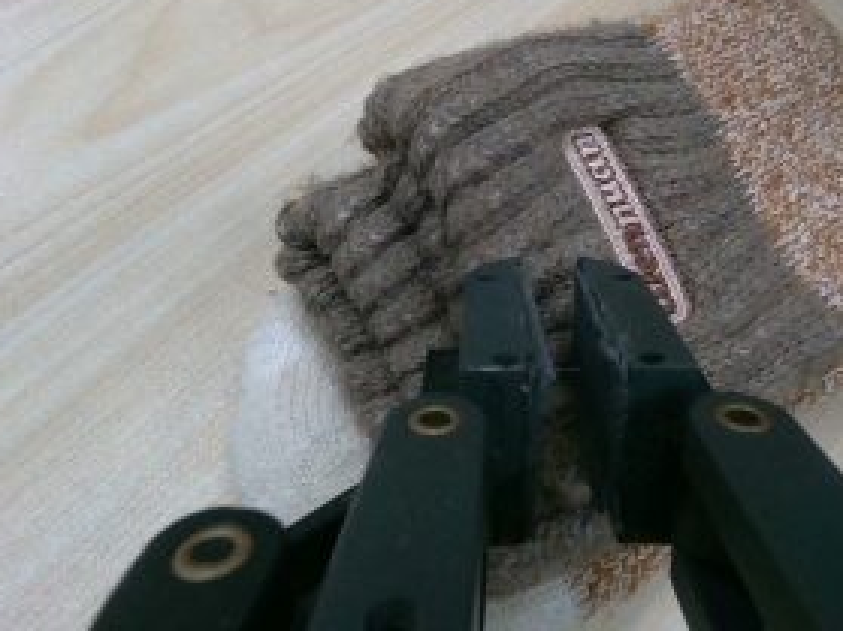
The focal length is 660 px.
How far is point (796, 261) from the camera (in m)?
0.126
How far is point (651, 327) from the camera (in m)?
0.082
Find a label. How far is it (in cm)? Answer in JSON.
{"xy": [626, 224], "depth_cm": 10.5}
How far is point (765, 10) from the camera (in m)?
0.153
